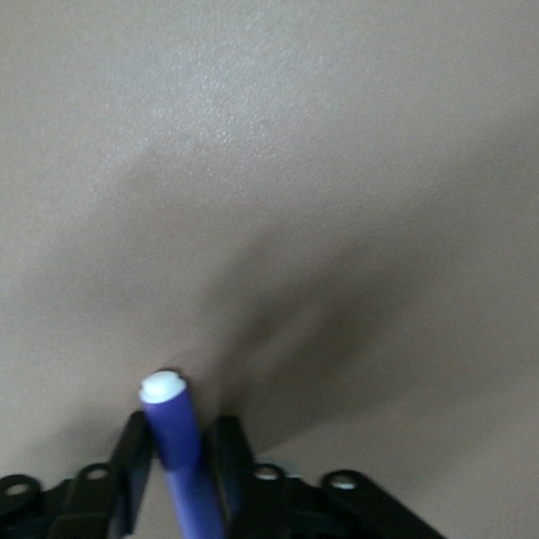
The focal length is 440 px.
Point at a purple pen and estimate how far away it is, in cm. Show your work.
Location: (165, 398)
Opposite edges: (162, 462), (201, 452)
Apparent size = √((201 − 162)² + (462 − 452)²) = 40 px
Actual size ≈ 1.4 cm
Depth = focal length × actual size / apparent size = 440 × 1.4 / 40 = 15.4 cm
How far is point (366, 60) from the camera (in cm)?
12.8
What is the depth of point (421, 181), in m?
0.134
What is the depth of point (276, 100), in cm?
13.1
